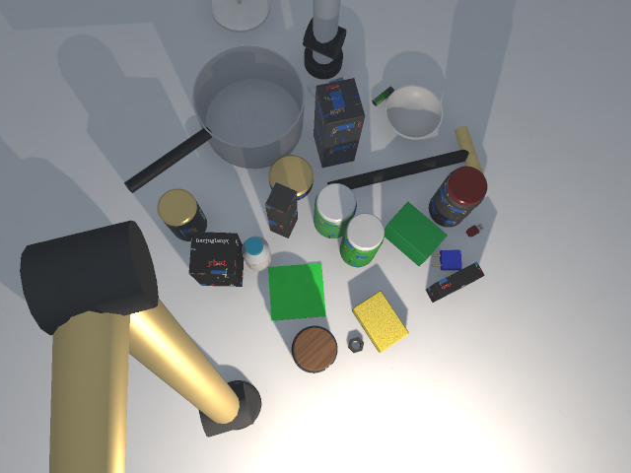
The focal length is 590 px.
deeper of pixel (88,241) and the jar @ (333,210): jar @ (333,210)
the bowl @ (413,111) camera distance (cm): 118.3
distance from the block @ (414,234) to pixel (88,241) (cm): 73.8
depth of the tile @ (297,292) (cm): 109.2
the block @ (414,234) distance from viewpoint (cm): 104.8
pixel (212,120) range from camera (cm): 116.7
farther from viewpoint pixel (119,378) vs pixel (138,366): pixel (138,366)
depth reading for pixel (404,319) (cm): 108.7
